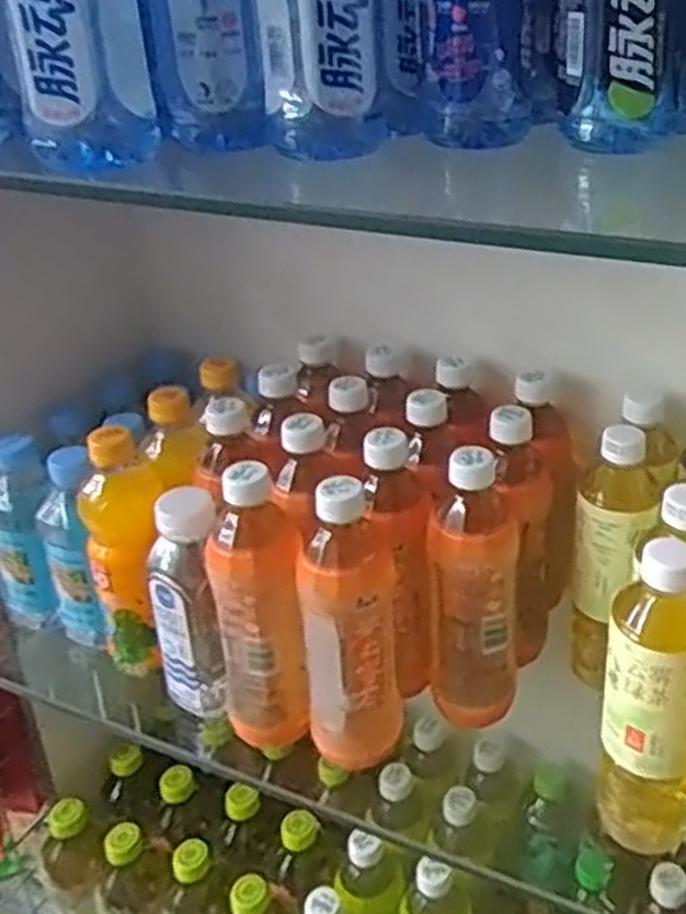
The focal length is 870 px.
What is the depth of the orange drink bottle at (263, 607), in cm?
61.2
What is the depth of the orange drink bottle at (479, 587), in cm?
62.7
